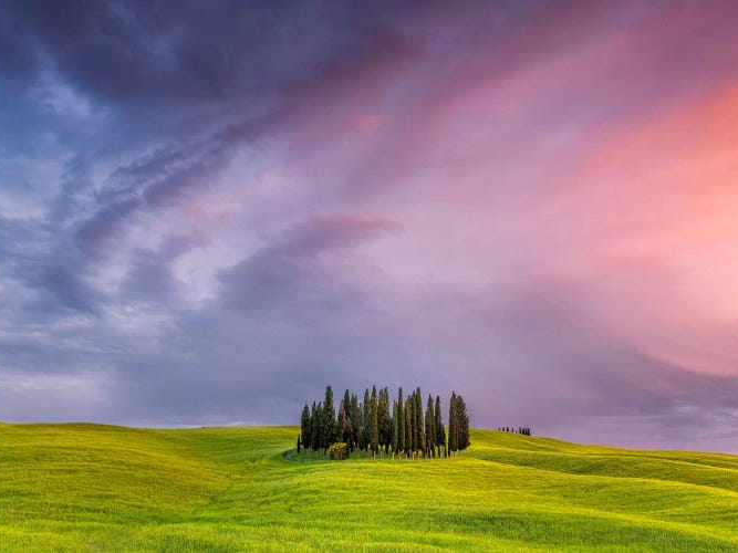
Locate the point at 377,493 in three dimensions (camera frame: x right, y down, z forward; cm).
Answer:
(69, 1681, 4921)

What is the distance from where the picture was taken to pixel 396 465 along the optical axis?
71.4 m

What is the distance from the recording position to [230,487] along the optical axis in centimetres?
6015

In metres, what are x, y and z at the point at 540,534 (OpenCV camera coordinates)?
(9.40, 14.17, 34.92)

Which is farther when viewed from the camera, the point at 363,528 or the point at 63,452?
the point at 63,452

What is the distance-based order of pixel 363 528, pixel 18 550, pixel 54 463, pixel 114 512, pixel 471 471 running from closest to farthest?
pixel 18 550 < pixel 363 528 < pixel 114 512 < pixel 54 463 < pixel 471 471

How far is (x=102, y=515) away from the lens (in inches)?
1634

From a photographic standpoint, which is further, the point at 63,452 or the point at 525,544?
the point at 63,452

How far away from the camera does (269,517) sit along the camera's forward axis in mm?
41009

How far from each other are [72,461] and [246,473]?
19.2 m

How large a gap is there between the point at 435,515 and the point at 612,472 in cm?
4216

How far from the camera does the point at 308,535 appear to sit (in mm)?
32955

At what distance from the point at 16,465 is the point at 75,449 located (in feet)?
31.9

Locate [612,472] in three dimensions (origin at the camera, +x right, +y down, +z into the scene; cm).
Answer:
(2791, 2255, 7313)

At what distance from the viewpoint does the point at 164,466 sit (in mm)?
64377

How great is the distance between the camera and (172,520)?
42.0 m

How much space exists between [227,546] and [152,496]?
22.9m

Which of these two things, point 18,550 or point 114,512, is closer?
point 18,550

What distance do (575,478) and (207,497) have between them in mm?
34774

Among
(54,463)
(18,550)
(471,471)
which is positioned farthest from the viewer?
(471,471)

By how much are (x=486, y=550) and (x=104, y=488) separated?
3308cm

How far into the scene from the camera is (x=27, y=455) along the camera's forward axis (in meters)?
61.8

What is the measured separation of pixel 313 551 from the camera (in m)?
28.1
